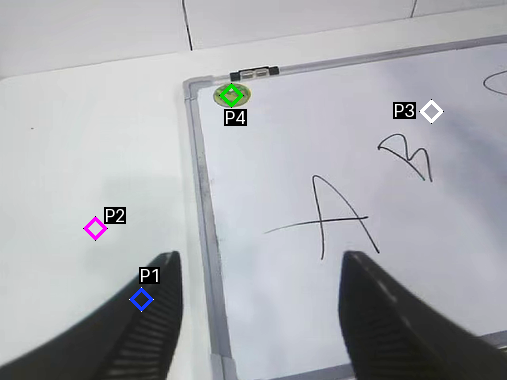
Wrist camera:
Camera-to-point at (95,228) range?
Around 43.6 cm.
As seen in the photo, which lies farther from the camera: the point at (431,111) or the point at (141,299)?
The point at (431,111) is farther.
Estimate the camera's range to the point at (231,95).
56.8 cm or so.
